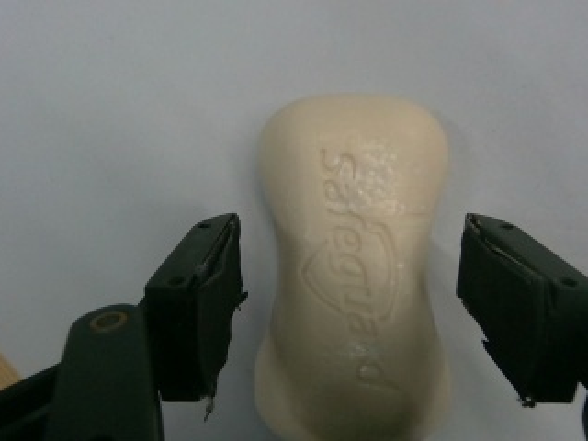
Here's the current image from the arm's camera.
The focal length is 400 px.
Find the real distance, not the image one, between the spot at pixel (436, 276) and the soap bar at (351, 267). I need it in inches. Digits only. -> 1.7
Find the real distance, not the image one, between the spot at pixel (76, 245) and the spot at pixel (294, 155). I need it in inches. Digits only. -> 3.2
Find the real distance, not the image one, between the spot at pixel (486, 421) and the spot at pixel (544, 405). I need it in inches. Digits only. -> 0.8
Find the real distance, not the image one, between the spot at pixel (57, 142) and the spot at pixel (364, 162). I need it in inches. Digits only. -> 4.0
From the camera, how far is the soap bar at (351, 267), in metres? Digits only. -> 0.093
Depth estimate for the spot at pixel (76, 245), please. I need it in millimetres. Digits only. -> 130
